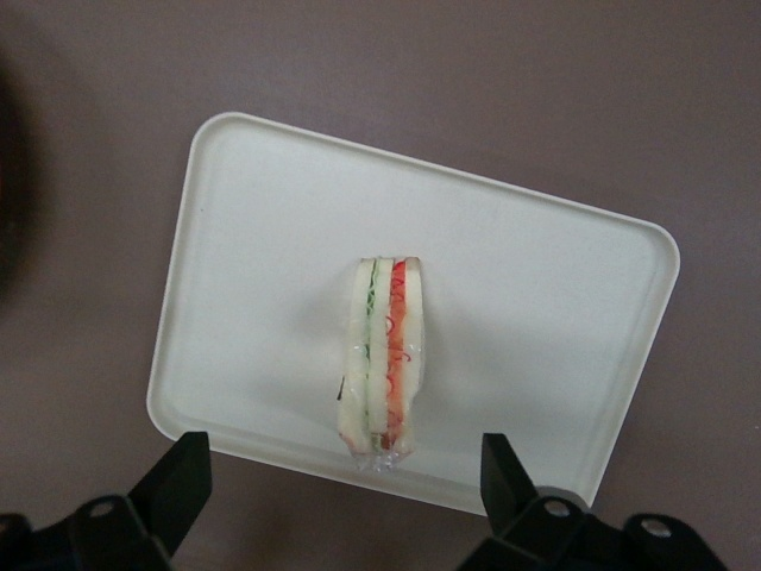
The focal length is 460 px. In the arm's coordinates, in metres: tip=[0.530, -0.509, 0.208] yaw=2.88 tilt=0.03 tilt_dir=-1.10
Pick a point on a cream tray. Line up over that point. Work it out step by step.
Cream tray: at (535, 309)
Spot straight below the gripper: (369, 334)
Gap right in the picture ~ 0.130 m
Gap up in the picture ~ 0.007 m
Picture right, in the arm's axes = (cos(yaw), sin(yaw)) = (cos(2.88), sin(2.88)) = (-0.966, 0.259)
Picture up, in the arm's axes = (-sin(yaw), cos(yaw)) = (-0.259, -0.966)
Move = gap right * picture right + gap up * picture up = 0.130 * (-0.966, 0.259) + 0.007 * (-0.259, -0.966) = (-0.127, 0.027) m
New position = tip + move = (0.530, -0.509) + (-0.127, 0.027) = (0.403, -0.482) m
Distance to move = sqrt((-0.127)**2 + 0.027**2) = 0.130 m
Already lined up (within 0.02 m)? 0.130 >= 0.02, so no
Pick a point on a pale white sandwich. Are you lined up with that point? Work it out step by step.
Pale white sandwich: at (383, 357)
Spot straight below the gripper: (369, 334)
Gap right in the picture ~ 0.010 m
Gap up in the picture ~ -0.014 m
Picture right, in the arm's axes = (cos(yaw), sin(yaw)) = (cos(2.88), sin(2.88)) = (-0.966, 0.259)
Picture up, in the arm's axes = (-sin(yaw), cos(yaw)) = (-0.259, -0.966)
Move = gap right * picture right + gap up * picture up = 0.010 * (-0.966, 0.259) + (-0.014) * (-0.259, -0.966) = (-0.006, 0.016) m
New position = tip + move = (0.530, -0.509) + (-0.006, 0.016) = (0.524, -0.493) m
Distance to move = sqrt((-0.006)**2 + 0.016**2) = 0.017 m
Lined up (within 0.02 m)? 0.017 < 0.02, so yes
